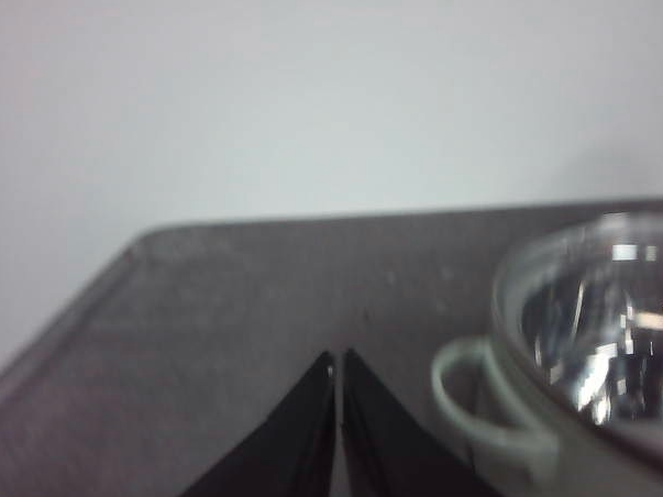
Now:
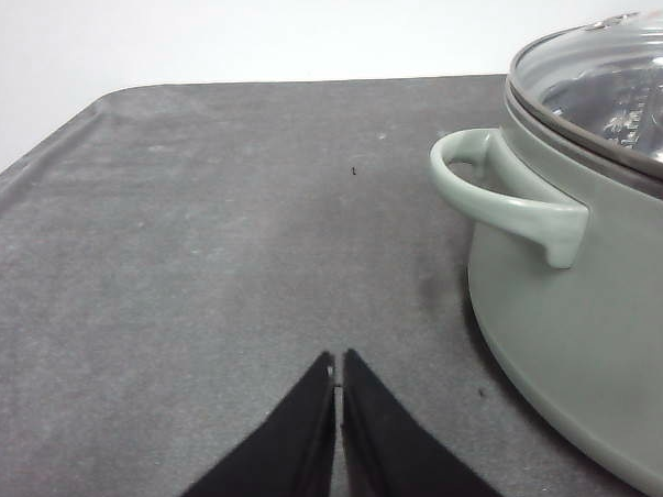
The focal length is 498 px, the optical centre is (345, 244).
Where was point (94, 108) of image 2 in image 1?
[130, 253]
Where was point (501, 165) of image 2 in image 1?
[491, 382]
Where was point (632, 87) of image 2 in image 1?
[603, 279]
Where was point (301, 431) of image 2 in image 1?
on the gripper
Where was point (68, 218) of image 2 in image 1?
[110, 372]
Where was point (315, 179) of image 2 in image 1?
[331, 327]
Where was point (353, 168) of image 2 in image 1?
[366, 314]
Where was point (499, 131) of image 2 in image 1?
[489, 345]
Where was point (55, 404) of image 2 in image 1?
out of view
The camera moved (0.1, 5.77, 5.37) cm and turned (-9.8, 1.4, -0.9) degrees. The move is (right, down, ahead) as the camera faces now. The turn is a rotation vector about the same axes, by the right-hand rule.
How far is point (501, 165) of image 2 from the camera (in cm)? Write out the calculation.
In image 1: (491, 382)
Lens distortion: small
Corrected for the turn = (491, 382) rotated by (9.8, -1.4, 0.9) degrees = (472, 295)
Shift in y = 295 − 165 = 130 px
Pixels from centre = 295 − 244 = 51 px
Depth = (focal length × move down − pixels from centre × move ahead) / shift = (498 × 5.77 − 51 × 5.37) / 130 = (2873.46 − 273.87) / 130 = 2599.59 / 130 = 20.0 cm
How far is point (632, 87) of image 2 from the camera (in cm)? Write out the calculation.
In image 1: (603, 279)
Lens distortion: small
Corrected for the turn = (603, 279) rotated by (9.8, -1.4, 0.9) degrees = (588, 198)
Shift in y = 198 − 87 = 111 px
Pixels from centre = 198 − 244 = -46 px
Depth = (focal length × move down − pixels from centre × move ahead) / shift = (498 × 5.77 − (-46) × 5.37) / 111 = (2873.46 − (-247.02)) / 111 = 3120.48 / 111 = 28.1 cm
